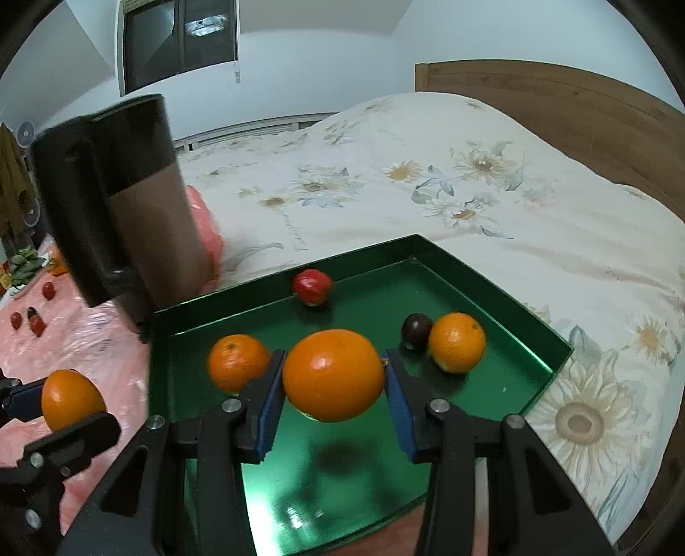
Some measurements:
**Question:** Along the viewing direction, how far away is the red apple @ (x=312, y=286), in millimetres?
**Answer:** 233 millimetres.

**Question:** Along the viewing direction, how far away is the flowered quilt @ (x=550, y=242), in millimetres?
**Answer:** 300 millimetres.

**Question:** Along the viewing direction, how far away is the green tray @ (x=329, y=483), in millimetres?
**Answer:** 124 millimetres.

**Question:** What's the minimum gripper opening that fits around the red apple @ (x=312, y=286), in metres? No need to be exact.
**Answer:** 0.03 metres.

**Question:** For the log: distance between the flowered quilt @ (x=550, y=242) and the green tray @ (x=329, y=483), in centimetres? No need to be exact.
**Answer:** 42 centimetres.

